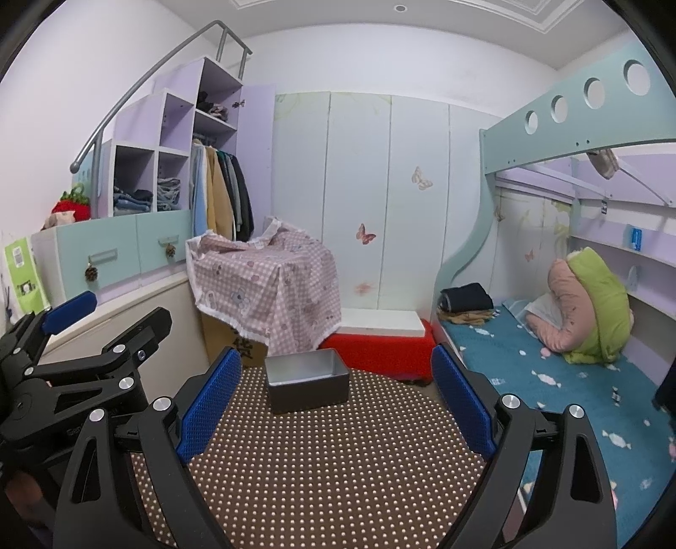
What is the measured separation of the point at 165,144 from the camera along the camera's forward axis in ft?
3.428

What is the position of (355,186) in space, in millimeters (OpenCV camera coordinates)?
(139, -604, 1584)

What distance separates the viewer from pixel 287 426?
38.5cm

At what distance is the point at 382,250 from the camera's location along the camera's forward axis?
5.483ft

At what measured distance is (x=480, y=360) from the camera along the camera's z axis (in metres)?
1.033

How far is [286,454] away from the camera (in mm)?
326

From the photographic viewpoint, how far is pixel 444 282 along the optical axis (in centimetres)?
163.5

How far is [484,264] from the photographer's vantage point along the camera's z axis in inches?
62.30

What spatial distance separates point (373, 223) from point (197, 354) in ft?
4.184

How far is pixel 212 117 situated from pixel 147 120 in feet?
1.505

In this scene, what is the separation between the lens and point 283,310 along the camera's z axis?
0.977 metres

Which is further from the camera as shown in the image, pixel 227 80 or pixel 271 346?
pixel 227 80

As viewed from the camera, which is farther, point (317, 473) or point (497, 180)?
point (497, 180)

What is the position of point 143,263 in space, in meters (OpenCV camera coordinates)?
(-0.772, -0.072, 0.858)

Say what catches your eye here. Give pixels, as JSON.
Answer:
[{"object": "blue sheet", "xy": [570, 379]}]

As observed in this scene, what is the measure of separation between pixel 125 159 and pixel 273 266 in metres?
0.864

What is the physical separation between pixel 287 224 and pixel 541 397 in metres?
1.663

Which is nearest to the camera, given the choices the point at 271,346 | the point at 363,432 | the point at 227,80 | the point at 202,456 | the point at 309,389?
the point at 202,456
